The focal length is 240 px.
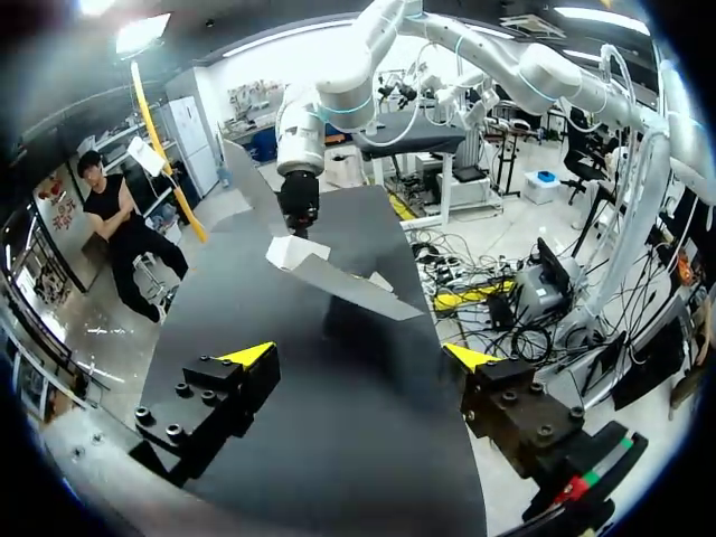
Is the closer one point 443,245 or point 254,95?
point 443,245

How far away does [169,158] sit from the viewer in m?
2.680

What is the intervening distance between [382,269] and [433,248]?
119.4 cm

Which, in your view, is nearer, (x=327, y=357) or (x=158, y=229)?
(x=327, y=357)

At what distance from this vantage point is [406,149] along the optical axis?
4.249 feet

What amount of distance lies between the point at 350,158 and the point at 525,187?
1878 mm

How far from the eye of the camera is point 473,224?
1.793 m

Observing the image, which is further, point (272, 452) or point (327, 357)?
point (327, 357)

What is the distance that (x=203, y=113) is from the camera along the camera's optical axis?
3120 mm

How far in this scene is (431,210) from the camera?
1907 mm

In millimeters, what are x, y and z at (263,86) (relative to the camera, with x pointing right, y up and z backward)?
(-1953, 3565, -3505)

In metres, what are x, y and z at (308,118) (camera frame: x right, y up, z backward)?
(-0.104, 0.291, -0.404)

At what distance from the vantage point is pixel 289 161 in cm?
40.1

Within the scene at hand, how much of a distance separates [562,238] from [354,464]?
2279 millimetres

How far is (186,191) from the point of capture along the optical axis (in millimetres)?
3032

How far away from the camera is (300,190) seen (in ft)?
1.339

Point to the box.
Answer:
[326, 274]

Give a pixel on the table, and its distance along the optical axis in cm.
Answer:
(337, 449), 26.2 cm

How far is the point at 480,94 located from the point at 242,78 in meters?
4.658
